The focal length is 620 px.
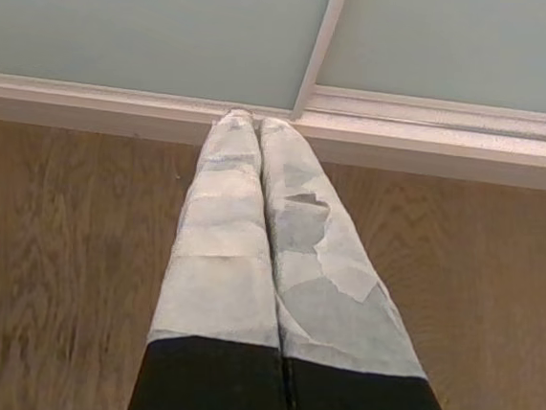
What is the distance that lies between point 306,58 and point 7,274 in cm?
41.1

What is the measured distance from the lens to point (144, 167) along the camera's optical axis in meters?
0.756

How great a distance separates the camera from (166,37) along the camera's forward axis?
0.614 metres

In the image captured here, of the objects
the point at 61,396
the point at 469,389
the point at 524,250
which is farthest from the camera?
the point at 524,250

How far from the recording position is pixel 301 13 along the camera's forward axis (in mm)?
574

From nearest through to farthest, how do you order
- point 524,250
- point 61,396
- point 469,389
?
point 61,396
point 469,389
point 524,250

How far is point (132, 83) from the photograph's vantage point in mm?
700

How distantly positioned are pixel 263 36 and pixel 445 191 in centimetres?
33.8

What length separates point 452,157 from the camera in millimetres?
782

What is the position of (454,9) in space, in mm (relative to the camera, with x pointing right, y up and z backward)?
(161, 176, -565)

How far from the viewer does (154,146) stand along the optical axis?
30.24 inches

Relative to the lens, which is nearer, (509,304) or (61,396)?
(61,396)

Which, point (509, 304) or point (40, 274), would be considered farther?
point (509, 304)

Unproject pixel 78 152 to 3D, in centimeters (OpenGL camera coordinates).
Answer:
(-24.4, 6.5, -74.8)

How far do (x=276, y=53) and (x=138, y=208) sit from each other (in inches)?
9.98

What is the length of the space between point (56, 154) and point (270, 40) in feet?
1.030

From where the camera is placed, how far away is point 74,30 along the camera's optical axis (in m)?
0.611

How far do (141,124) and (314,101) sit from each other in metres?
0.214

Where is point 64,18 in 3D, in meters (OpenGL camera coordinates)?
(-0.211, 0.188, -0.592)

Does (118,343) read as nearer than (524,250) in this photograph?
Yes

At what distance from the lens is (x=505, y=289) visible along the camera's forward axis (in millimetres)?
776

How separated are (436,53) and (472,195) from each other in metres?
0.255

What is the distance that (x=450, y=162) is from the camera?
79.1cm
